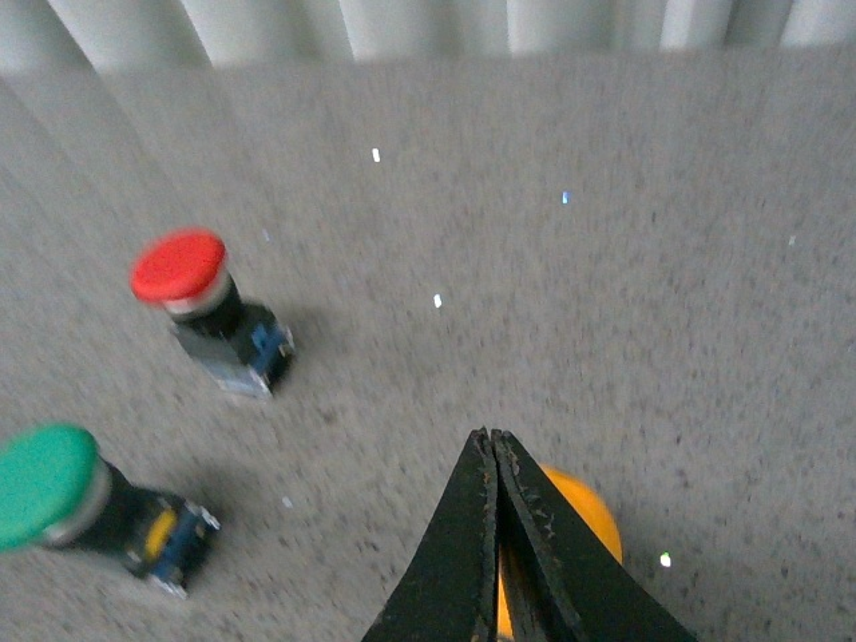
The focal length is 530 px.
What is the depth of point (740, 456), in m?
0.200
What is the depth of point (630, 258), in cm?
27.1
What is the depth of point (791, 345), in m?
0.226
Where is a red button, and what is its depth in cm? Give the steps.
Position in the image: (177, 268)
Edges: (129, 277), (225, 253)
Apparent size = sqrt((225 - 129)^2 + (277 - 253)^2) = 99 px
Real size ≈ 3.7 cm
Distance = focal length * real size / apparent size = 530 * 3.7 / 99 = 19.8 cm
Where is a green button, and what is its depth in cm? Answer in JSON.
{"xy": [48, 462], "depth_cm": 15.6}
